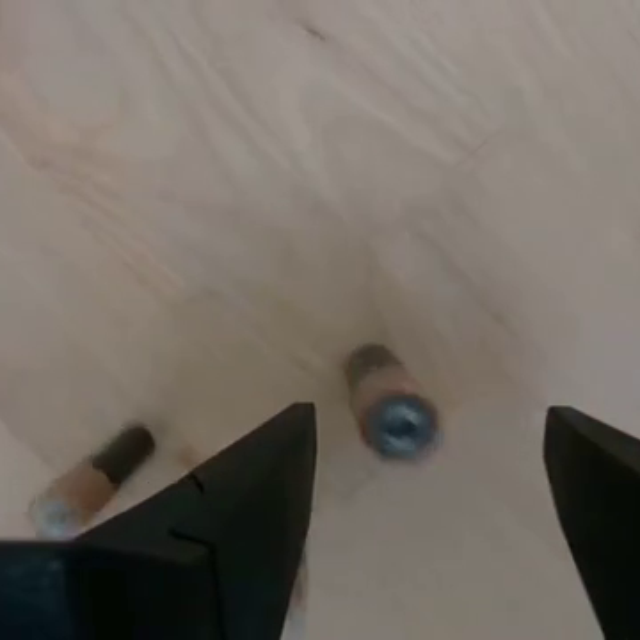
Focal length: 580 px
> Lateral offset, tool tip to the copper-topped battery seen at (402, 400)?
0.6 cm left
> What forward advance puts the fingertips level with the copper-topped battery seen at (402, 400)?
1.7 cm
